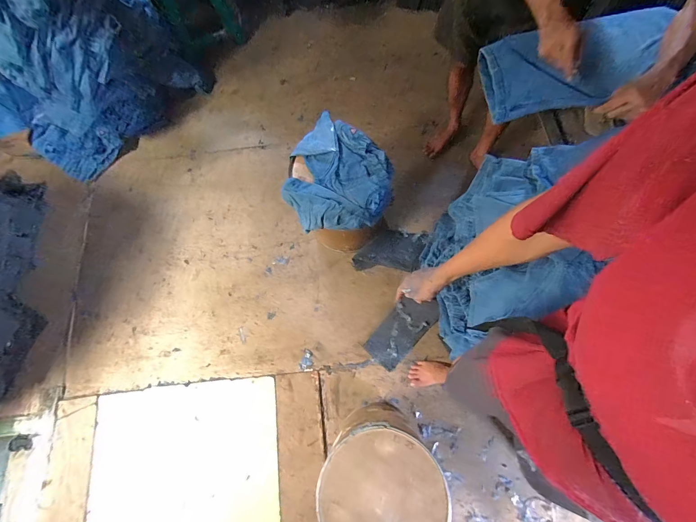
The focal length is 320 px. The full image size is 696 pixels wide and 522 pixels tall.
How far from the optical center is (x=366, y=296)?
1.552 meters

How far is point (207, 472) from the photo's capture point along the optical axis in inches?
51.48

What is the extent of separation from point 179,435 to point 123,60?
181.2 cm

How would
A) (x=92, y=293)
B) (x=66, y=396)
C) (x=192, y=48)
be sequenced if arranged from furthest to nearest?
1. (x=192, y=48)
2. (x=92, y=293)
3. (x=66, y=396)

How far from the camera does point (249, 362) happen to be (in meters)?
1.453

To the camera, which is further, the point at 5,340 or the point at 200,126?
the point at 200,126

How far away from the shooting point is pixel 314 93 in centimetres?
207.9

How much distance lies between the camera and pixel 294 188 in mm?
1165

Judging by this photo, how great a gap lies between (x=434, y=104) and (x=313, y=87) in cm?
79.1

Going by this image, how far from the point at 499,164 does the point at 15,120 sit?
2.353 meters

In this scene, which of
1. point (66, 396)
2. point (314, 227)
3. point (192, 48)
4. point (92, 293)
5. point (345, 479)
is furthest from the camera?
point (192, 48)

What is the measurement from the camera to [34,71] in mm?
1457

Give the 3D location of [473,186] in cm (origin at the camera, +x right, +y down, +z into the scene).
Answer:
(45.6, -27.1, 115.2)

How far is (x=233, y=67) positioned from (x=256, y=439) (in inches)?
83.70

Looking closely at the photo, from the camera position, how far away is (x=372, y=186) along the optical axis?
1.171 meters

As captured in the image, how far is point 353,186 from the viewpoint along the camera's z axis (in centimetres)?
116.9

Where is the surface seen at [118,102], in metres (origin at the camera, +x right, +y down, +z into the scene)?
(-1.223, -0.845, 1.694)

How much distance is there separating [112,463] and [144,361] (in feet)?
1.392

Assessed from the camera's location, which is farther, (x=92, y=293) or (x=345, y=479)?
(x=92, y=293)

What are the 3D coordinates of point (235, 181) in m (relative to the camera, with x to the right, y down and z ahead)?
(-0.631, -0.447, 1.789)

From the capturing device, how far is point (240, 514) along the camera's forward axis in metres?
1.255

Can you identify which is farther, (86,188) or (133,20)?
(86,188)

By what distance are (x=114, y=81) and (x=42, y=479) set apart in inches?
73.18
